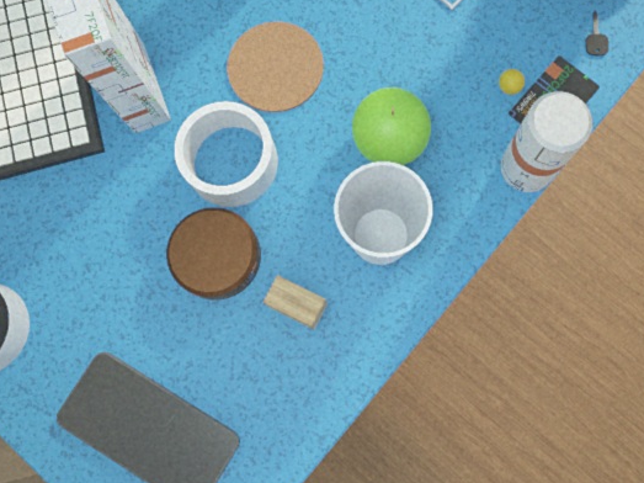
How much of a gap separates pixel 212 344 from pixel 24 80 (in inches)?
12.98

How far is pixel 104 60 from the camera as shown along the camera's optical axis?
1.956 feet

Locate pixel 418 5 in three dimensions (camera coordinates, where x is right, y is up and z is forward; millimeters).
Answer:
(102, 250, 754)

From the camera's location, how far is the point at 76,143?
728 mm

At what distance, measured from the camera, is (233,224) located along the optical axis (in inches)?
26.89

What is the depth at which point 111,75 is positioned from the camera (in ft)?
2.04

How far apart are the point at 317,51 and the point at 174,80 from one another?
15.1 cm

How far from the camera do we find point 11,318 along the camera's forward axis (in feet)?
2.23

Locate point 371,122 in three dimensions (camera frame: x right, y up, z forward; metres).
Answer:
(0.046, 0.110, 0.662)

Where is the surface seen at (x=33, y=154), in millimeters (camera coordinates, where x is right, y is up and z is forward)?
(-285, 86, 731)

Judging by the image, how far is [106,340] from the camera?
70.5 cm

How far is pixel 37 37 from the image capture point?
0.75 meters

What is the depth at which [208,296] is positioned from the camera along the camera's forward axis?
2.215ft

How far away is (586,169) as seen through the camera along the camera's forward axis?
1.67 metres
